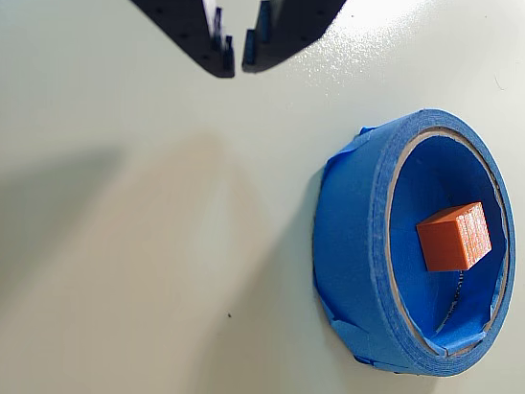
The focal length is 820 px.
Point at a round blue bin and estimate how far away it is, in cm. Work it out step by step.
Pixel: (354, 232)
Opposite edges: (414, 112), (414, 374)
Apparent size = 374 - 112 = 262 px
Real size ≈ 5.5 cm
Depth = focal length · real size / apparent size = 820 · 5.5 / 262 = 17.2 cm
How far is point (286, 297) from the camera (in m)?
0.163
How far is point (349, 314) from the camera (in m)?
0.166
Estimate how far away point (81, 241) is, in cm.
13.5
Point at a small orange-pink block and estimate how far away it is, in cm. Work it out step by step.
Pixel: (454, 238)
Opposite edges: (422, 247), (488, 231)
Apparent size = √((488 - 422)² + (247 - 231)²) = 68 px
Real size ≈ 1.5 cm
Depth = focal length · real size / apparent size = 820 · 1.5 / 68 = 18.1 cm
